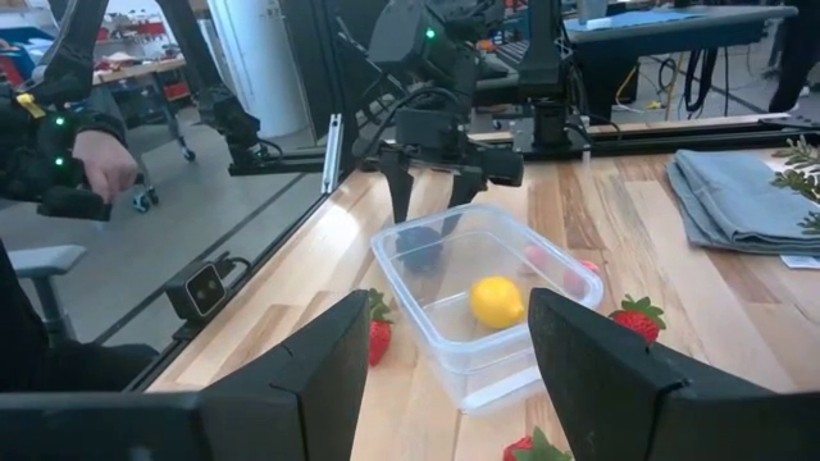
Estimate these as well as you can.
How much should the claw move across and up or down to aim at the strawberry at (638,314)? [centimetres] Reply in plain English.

Approximately 16.1 cm to the right and 11.2 cm down.

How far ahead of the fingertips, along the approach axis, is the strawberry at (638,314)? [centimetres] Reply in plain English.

17.8 cm forward.

